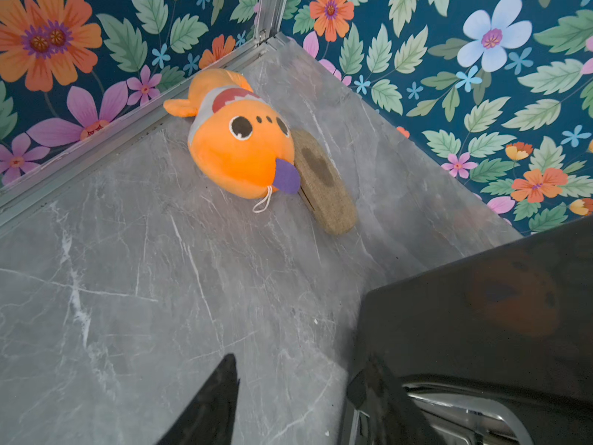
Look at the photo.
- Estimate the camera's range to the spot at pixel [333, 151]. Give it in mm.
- about 426 millimetres
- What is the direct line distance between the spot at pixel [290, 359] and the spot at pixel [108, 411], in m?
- about 0.165 metres
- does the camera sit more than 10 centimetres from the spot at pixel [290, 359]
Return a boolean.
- true
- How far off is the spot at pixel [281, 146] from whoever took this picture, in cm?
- about 27.3 centimetres
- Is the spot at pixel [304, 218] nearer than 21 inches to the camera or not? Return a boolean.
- true
